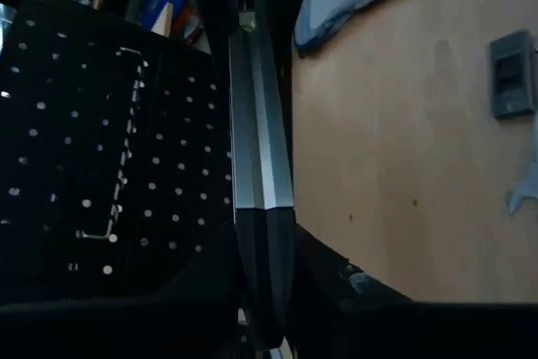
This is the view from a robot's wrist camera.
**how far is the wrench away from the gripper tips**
The gap from the gripper tips to the wrench is around 23.3 cm.

